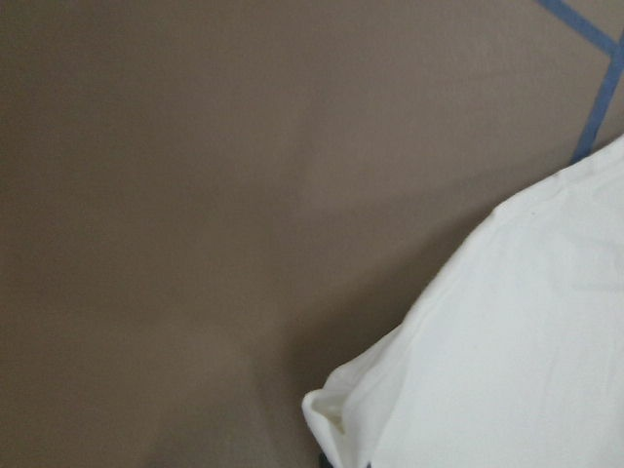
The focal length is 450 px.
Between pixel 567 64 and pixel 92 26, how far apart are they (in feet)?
0.792

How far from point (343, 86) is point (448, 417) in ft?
0.564

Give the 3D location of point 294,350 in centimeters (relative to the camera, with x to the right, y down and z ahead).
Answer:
(-0.8, 5.4, 21.5)

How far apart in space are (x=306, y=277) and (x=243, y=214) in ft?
0.139

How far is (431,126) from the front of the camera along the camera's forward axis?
229 mm

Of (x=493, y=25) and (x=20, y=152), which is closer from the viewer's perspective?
(x=20, y=152)

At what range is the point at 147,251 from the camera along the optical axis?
0.199 m

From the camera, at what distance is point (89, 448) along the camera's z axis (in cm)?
19.4

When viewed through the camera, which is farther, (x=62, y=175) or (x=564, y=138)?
(x=564, y=138)

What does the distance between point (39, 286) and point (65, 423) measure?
59 millimetres

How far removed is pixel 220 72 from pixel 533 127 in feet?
0.543

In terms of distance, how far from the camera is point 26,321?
0.188 metres

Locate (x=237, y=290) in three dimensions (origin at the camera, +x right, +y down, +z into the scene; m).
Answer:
(-0.034, 0.025, 0.208)

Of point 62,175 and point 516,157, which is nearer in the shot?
point 62,175

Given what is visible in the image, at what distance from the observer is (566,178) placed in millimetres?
247

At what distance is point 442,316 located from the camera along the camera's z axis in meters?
0.227

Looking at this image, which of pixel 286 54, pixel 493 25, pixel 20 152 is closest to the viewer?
pixel 20 152

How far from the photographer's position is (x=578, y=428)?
0.248m

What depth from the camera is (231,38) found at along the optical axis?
0.207 metres

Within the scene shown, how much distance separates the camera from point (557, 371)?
0.244m

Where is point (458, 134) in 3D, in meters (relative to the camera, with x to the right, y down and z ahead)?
(0.075, -0.053, 0.233)

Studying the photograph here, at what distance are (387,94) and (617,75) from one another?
0.143m

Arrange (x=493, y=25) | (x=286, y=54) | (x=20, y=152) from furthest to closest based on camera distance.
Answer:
(x=493, y=25) > (x=286, y=54) > (x=20, y=152)
